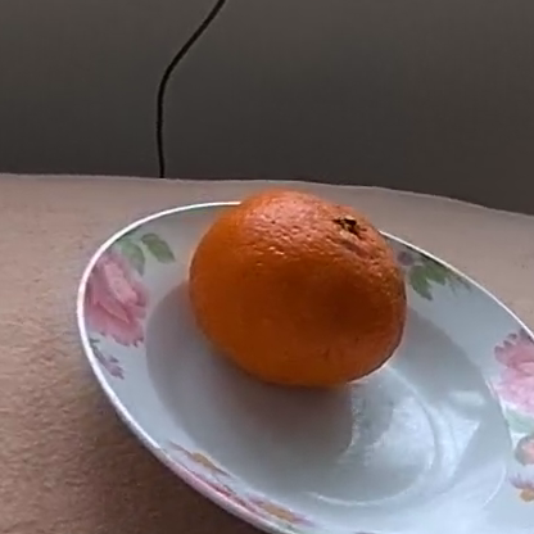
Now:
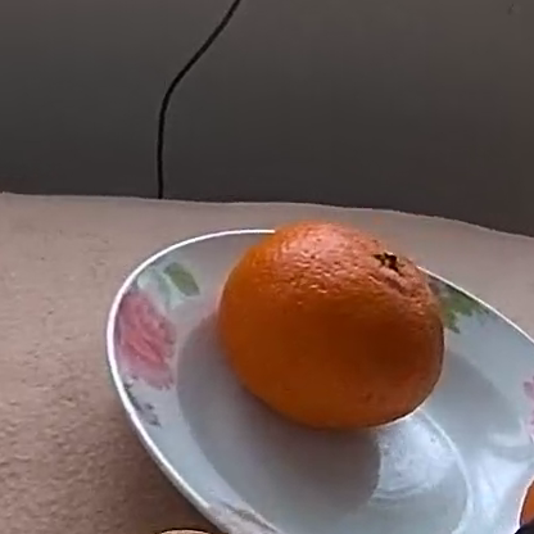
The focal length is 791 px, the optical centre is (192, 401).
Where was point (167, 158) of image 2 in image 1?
[166, 139]
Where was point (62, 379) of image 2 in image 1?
[42, 340]
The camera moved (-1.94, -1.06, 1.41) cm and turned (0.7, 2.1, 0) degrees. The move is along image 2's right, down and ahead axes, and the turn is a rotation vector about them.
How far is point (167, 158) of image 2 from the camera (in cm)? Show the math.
Match in image 1: (166, 139)
Lens distortion: too large to triangulate
Depth ≈ 49.5 cm
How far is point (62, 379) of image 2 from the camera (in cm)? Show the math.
Match in image 1: (42, 340)
Lens distortion: small
With the camera's turn undone = (42, 340) rotated by (-0.7, -2.1, 0) degrees = (12, 349)
Disparity in x = 12 - 62 = -50 px
Pixels from centre = 12 - 192 = -180 px
Depth = (focal length × move right - pixels from centre × move ahead) / disparity = (791 × (-1.94) - (-180) × 1.41) / (-50) = (-1534.54 - (-253.8)) / (-50) = -1280.74 / (-50) = 25.6 cm
